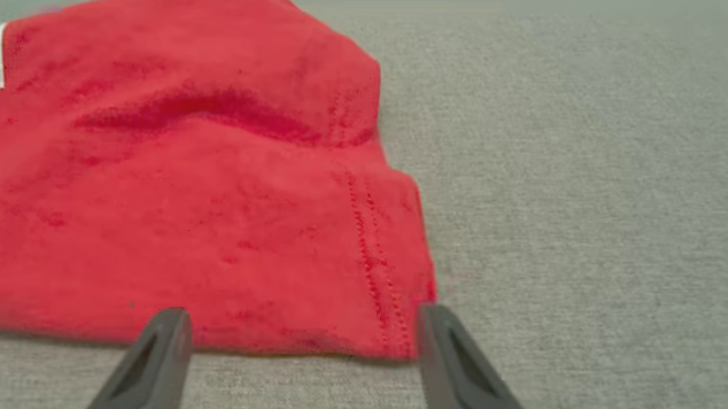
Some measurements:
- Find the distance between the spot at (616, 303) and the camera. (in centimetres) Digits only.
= 17.8
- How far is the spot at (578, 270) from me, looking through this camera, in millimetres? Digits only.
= 188
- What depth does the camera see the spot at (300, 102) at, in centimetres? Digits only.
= 21.9
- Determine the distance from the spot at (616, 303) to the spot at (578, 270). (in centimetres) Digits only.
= 1.5
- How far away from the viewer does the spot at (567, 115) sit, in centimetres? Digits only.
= 26.5
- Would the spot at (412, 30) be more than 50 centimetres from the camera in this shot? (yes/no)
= No
